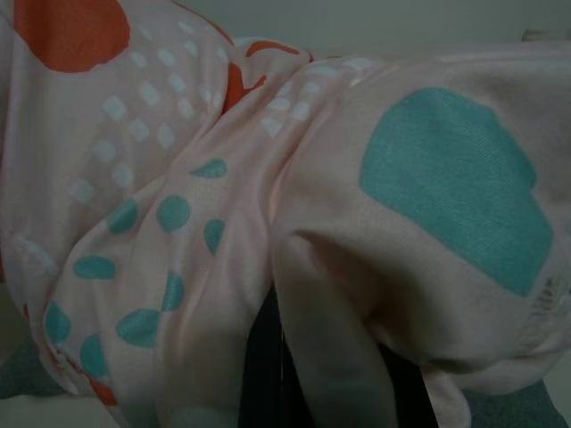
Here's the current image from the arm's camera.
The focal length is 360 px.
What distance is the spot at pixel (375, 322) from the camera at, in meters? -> I'd estimate 0.070 m.
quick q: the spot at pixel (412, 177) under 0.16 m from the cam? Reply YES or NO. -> YES
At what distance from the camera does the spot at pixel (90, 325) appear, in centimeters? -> 10.1 cm.
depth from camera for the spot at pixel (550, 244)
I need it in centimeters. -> Its depth is about 6.6 cm.
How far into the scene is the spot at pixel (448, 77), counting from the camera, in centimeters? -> 7.3 cm, roughly.
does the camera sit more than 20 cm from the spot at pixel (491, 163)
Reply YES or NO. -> NO
